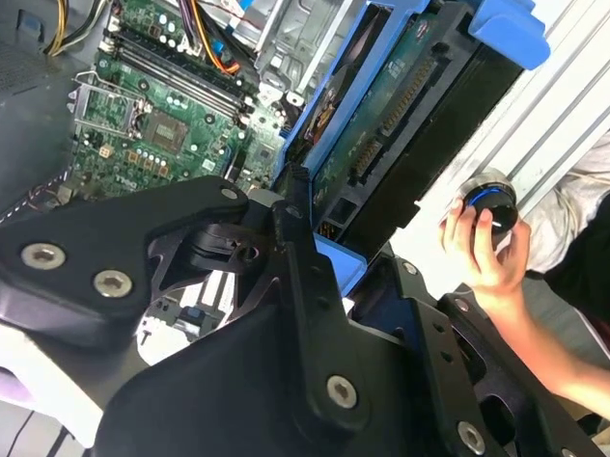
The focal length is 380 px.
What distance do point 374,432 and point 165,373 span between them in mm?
37

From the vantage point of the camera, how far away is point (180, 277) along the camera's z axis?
4.00 inches

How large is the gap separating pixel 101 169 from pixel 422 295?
447 millimetres

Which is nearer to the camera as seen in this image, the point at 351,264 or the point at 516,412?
the point at 516,412

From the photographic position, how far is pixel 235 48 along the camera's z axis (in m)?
0.330

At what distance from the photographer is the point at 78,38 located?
37.0 cm

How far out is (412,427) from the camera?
72mm

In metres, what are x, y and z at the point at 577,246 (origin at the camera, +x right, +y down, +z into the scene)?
(0.530, 0.035, 0.737)

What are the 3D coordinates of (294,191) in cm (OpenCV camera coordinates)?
(-0.3, -1.3, 13.1)

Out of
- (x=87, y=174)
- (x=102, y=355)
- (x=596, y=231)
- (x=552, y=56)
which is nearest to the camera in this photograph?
(x=102, y=355)

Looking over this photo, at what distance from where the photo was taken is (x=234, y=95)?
0.397 meters

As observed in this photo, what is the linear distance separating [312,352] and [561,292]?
0.935m

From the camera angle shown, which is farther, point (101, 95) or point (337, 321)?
point (101, 95)

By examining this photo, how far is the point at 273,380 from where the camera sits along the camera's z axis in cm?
6.8

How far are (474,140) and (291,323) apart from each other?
0.441 m

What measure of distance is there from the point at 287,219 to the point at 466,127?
2.22 inches

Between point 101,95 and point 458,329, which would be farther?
point 101,95

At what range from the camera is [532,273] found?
0.853 metres

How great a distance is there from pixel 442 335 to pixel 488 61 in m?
0.071

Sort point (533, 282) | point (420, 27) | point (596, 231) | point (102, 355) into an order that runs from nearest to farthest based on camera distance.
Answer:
1. point (102, 355)
2. point (420, 27)
3. point (596, 231)
4. point (533, 282)

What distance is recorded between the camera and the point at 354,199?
12.3cm

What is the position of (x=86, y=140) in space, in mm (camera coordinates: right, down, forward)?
(-248, -100, 430)

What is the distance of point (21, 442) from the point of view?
114.4cm
